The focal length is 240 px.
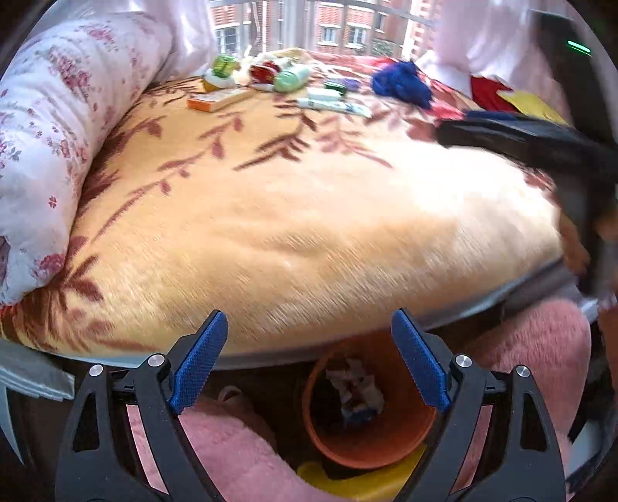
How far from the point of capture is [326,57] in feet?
1.701

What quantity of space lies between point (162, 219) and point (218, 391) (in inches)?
20.96

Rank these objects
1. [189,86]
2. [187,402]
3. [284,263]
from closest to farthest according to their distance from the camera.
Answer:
[187,402]
[284,263]
[189,86]

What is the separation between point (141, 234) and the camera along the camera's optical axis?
160 millimetres

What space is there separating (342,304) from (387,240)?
0.058 m

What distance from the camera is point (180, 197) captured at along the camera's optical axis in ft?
0.641

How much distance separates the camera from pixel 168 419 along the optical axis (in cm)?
4.4

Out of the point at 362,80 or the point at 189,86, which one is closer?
the point at 189,86

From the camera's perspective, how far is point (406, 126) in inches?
13.62

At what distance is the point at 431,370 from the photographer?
2.66 inches

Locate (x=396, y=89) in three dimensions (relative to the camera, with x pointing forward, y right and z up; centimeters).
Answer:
(38.9, 18.1, 33.8)

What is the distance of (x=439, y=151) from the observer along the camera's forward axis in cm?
31.2

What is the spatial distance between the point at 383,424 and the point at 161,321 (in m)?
0.512

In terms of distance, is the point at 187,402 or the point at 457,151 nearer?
the point at 187,402

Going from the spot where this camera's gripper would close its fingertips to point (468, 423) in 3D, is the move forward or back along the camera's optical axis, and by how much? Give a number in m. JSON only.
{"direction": "back", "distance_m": 0.090}

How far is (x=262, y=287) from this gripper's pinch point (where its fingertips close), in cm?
3.9

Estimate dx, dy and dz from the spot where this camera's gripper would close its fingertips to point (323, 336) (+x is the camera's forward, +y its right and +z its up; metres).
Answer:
(0.036, 0.010, -0.028)

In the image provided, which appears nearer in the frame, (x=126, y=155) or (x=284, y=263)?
(x=284, y=263)

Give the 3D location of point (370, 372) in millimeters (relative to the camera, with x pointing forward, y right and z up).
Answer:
(529, 151, -306)

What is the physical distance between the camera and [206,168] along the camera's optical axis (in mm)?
231

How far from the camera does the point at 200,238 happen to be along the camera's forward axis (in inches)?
6.47

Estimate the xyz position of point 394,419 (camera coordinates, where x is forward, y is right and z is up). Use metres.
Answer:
(0.394, 0.181, -0.365)

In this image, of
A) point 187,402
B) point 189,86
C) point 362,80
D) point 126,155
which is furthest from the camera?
point 362,80

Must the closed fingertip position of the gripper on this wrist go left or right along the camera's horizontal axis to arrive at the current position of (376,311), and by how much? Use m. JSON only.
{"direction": "right", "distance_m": 0.048}

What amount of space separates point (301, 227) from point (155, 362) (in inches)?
5.31

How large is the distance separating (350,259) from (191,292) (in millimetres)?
111

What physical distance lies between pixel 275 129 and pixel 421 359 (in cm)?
31.0
